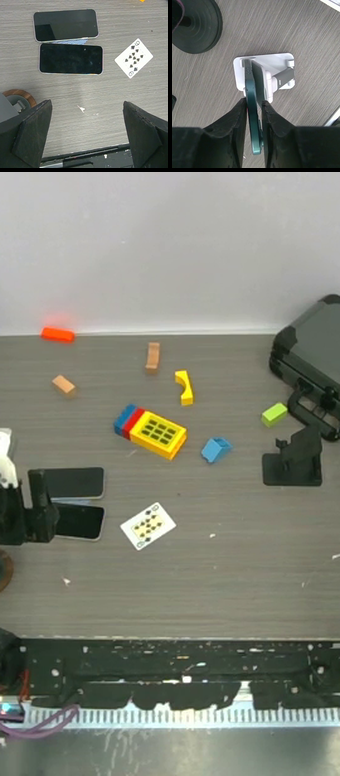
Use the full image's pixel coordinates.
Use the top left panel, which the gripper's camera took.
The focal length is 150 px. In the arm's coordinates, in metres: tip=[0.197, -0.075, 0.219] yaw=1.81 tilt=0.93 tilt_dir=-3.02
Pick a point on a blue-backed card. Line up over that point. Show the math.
Blue-backed card: pixel (71, 41)
Where the gripper would land: (73, 96)
Error right in the picture: about -0.006 m
Error up in the picture: about 0.130 m
Picture right, in the arm's axes = (cos(yaw), sin(yaw)) = (cos(1.81), sin(1.81)) = (-0.237, 0.972)
Picture up, in the arm's axes = (-sin(yaw), cos(yaw)) = (-0.972, -0.237)
Move = error right * picture right + error up * picture up = -0.006 * (-0.237, 0.972) + 0.130 * (-0.972, -0.237) = (-0.125, -0.037) m
Target = tip + move = (0.197, -0.075) + (-0.125, -0.037) = (0.072, -0.112) m
Length of the move = sqrt((-0.125)^2 + (-0.037)^2) = 0.130 m
Lined up before the move (within 0.02 m)? 0.130 >= 0.02, so no
